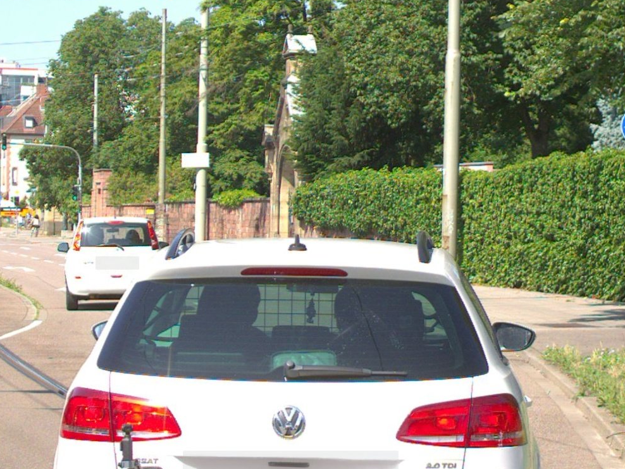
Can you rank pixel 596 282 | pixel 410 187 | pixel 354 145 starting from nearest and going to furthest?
pixel 596 282 < pixel 410 187 < pixel 354 145

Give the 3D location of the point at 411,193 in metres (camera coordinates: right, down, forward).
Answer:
(2.36, -0.97, 51.50)

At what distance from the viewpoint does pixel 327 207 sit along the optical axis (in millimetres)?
62282

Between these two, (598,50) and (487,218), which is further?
(487,218)

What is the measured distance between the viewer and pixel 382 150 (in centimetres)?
5968

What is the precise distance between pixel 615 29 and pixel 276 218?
147 ft

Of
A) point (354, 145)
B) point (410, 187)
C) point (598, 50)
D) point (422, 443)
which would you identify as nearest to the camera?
point (422, 443)

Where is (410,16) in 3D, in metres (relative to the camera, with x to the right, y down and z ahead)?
(2.64, -5.85, 58.59)

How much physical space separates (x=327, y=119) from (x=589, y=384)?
4232 centimetres

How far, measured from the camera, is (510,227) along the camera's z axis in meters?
43.8

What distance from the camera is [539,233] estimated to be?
41.8 metres

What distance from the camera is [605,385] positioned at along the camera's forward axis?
19.0 m

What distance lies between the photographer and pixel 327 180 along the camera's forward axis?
63349mm

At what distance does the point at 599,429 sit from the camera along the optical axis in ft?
55.0

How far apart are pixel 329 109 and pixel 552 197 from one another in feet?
67.4

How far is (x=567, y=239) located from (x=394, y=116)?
19.5m

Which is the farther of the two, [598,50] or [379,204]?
[379,204]

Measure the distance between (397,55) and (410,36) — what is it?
25.0 inches

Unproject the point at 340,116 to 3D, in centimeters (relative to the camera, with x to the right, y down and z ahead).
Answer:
(74, -318, 5888)

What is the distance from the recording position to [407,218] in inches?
2005

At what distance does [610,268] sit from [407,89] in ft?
62.6

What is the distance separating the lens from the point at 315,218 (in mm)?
61827
